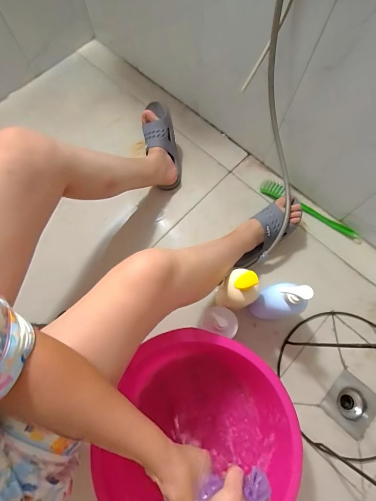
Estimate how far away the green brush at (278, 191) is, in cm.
86.9
